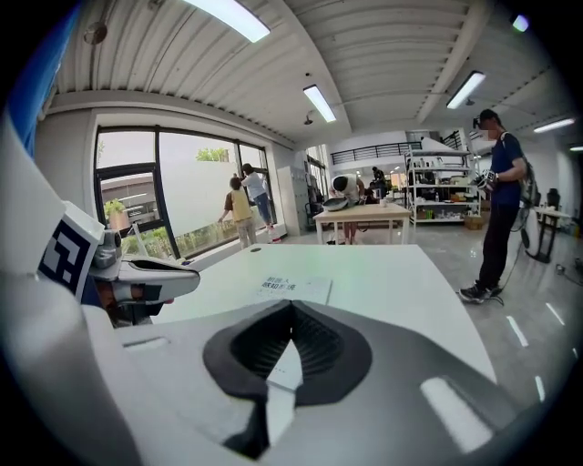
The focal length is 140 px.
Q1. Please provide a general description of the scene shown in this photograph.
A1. The photograph shows a bright indoor workspace, viewed through a wide-angle lens, with a gripper and a white table in the foreground. Several people are present, including two near the large windows on the left and one standing on the right. Another table and a set of shelves stand farther back beneath a white ceiling with strip lights.

Q2. Let me know the depth of the point at (293, 287). Roughly is fine.
A2. approximately 0.3 meters

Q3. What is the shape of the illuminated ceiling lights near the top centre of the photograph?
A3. They are long, narrow and approximately rectangular.

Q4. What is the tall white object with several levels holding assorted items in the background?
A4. A shelving unit

Q5. What is the distance between the point at (293, 287) and the surface at (258, 285), measured point to point? Roughly is fine.
A5. approximately 0.1 meters

